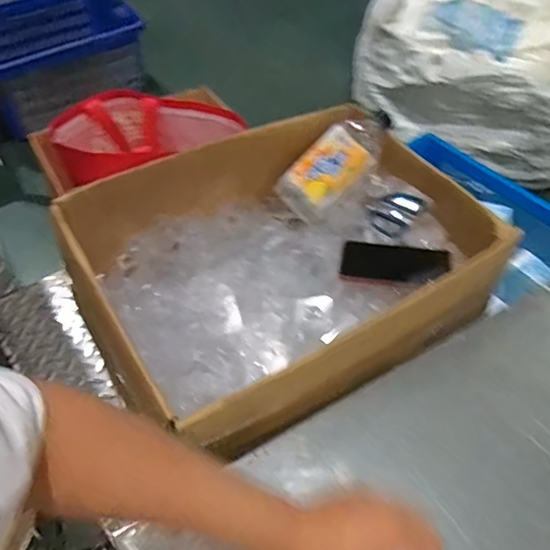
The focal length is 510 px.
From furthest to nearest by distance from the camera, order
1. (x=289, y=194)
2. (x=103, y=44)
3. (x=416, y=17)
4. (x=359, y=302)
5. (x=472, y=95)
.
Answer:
(x=416, y=17) > (x=103, y=44) > (x=472, y=95) > (x=289, y=194) > (x=359, y=302)

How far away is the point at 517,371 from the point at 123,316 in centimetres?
53.0

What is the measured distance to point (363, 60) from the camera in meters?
2.118

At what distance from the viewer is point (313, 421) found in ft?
1.923

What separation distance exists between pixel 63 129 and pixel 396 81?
56.18 inches

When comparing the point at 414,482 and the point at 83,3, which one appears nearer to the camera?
the point at 414,482

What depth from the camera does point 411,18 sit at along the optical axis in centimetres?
225.7

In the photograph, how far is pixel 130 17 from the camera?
2151mm

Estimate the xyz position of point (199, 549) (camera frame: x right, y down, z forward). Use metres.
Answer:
(-0.074, 0.269, 0.500)

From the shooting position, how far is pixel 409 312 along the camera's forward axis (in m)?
0.616

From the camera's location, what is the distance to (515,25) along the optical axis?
1923 millimetres

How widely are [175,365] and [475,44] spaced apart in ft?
6.207

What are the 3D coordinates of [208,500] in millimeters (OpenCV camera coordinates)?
(-46, 154, 349)

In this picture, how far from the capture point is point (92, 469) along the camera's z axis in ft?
1.039

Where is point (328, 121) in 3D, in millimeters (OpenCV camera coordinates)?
(90, -256, 849)

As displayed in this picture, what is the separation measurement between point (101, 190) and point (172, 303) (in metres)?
0.185

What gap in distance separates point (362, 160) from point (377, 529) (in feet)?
1.915

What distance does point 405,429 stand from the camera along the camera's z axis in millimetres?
602

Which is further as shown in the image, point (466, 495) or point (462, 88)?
point (462, 88)

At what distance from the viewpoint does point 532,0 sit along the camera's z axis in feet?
6.347

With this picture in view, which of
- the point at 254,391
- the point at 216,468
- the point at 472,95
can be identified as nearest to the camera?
the point at 216,468

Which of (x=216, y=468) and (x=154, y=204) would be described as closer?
(x=216, y=468)

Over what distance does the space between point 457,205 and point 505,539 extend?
48.7 cm
